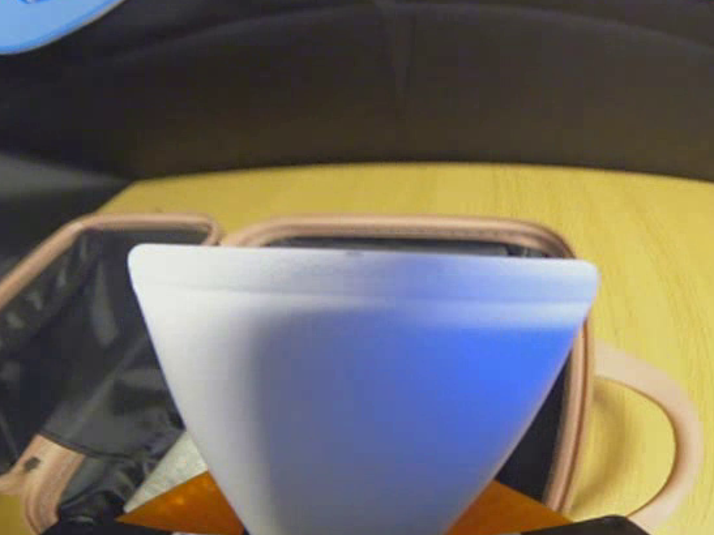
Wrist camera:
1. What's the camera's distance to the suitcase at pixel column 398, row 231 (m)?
0.272 m
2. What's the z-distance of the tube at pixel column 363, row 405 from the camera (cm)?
5.1 cm
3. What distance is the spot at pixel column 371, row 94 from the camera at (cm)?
38.2 cm
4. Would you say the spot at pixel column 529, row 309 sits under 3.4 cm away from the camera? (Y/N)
N
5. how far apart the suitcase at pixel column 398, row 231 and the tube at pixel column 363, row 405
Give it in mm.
227 mm
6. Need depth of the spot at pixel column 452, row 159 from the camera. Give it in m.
0.453 m
